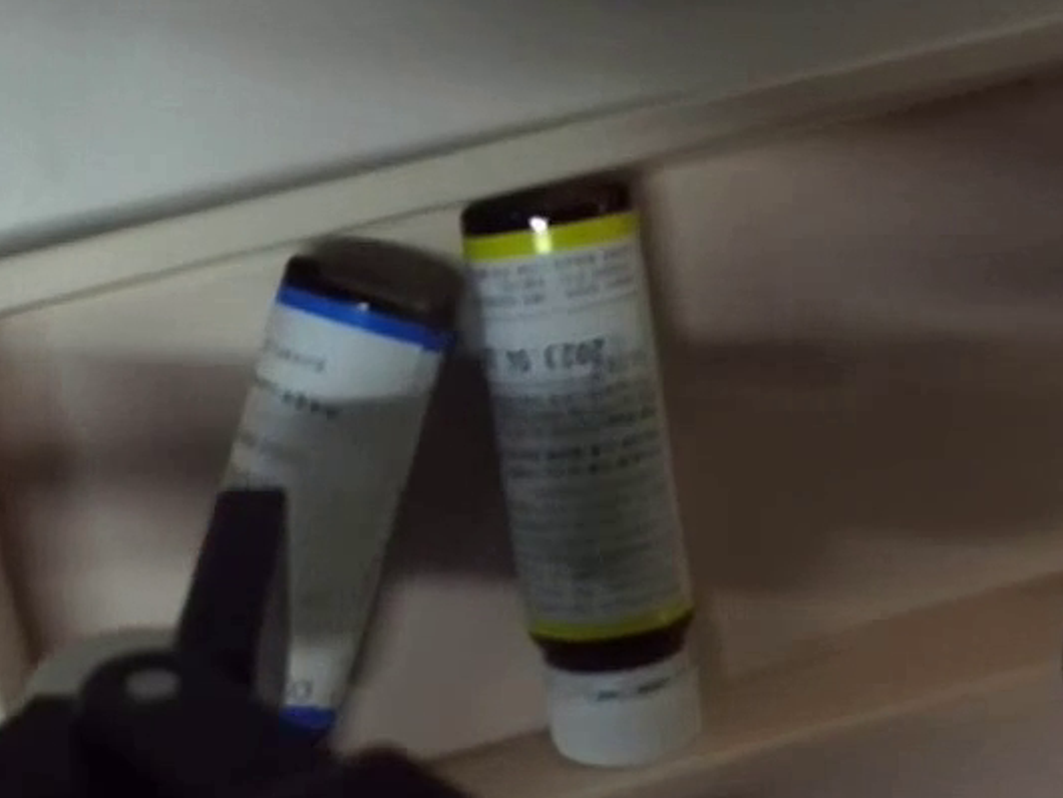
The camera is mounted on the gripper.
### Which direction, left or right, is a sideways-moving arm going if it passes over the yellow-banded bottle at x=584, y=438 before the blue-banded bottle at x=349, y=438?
left

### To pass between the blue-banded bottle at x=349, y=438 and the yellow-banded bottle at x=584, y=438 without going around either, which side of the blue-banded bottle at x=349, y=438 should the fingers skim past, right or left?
right

